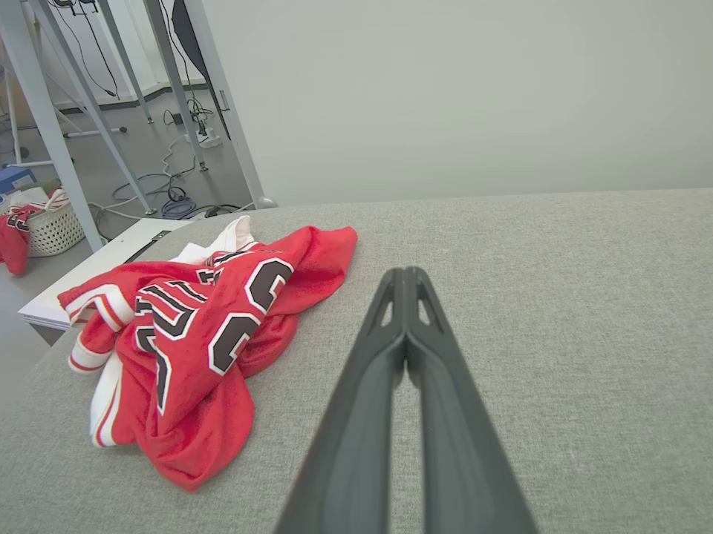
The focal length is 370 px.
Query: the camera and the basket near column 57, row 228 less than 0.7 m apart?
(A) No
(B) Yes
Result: (A)
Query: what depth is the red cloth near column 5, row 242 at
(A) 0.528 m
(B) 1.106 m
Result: (B)
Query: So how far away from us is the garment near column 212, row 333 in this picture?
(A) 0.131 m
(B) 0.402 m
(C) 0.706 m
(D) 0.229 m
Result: (D)
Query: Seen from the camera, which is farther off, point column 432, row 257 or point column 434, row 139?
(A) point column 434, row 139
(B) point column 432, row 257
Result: (A)
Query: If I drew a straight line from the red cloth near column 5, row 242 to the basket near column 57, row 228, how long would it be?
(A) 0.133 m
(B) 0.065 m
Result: (A)
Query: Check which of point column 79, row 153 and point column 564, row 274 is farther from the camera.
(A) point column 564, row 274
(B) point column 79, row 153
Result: (B)
